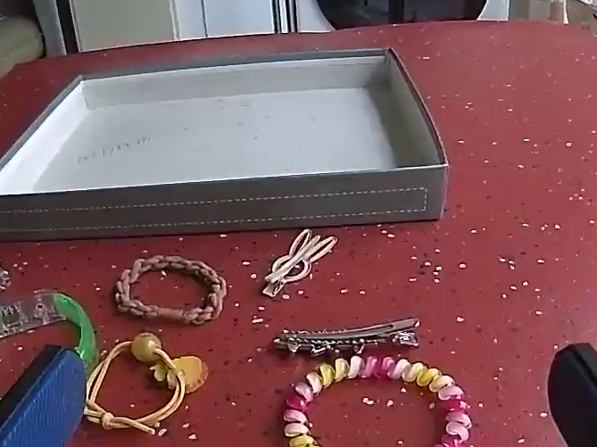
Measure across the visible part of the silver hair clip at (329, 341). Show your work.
Physical size ≈ 6.3 cm
Edge pixels: (278, 347), (415, 333)
Apparent size = √((415 − 278)² + (347 − 333)²) = 138 px
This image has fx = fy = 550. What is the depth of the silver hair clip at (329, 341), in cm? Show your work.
Depth = focal length × physical size / apparent size = 550 × 6.3 / 138 = 25.1 cm
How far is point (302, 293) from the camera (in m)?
0.272
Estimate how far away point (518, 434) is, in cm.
19.3
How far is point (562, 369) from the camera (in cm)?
9.8
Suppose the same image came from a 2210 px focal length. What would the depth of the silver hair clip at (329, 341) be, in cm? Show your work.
Depth = focal length × physical size / apparent size = 2210 × 6.3 / 138 = 100.9 cm
